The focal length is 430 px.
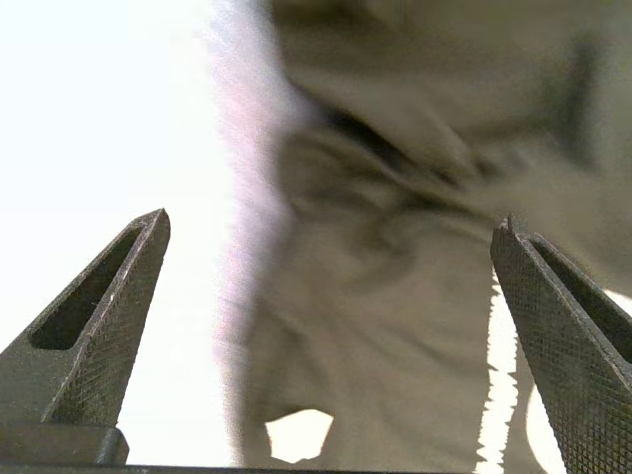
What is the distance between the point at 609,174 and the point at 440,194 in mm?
87

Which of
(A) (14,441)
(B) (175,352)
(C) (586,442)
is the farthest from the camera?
(B) (175,352)

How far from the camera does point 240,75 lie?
177 mm

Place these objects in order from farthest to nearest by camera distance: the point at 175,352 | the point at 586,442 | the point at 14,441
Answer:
the point at 175,352
the point at 586,442
the point at 14,441

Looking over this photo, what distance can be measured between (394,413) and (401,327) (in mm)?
46

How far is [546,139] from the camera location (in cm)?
20.5

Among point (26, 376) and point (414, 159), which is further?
point (414, 159)

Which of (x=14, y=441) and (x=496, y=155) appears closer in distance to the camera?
(x=14, y=441)

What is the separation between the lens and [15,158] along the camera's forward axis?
0.17 meters

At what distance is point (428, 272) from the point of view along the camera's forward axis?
199 millimetres

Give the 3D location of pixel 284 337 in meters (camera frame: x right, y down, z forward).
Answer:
(-0.014, 0.045, 0.193)

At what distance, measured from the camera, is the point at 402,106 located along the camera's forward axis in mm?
185

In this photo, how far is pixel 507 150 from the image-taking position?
202 mm

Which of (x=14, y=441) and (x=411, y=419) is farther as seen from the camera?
(x=411, y=419)

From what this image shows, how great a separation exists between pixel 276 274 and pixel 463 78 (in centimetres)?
11.9

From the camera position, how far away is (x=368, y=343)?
0.652ft

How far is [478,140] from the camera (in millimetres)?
197

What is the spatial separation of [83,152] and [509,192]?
0.616ft

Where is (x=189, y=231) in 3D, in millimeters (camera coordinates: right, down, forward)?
(-53, -2, 180)

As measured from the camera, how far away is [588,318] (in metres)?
0.09

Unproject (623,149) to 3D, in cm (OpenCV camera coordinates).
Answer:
(14.6, -4.2, 21.1)

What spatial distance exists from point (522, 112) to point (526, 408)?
14.9cm

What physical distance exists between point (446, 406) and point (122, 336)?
17.5cm
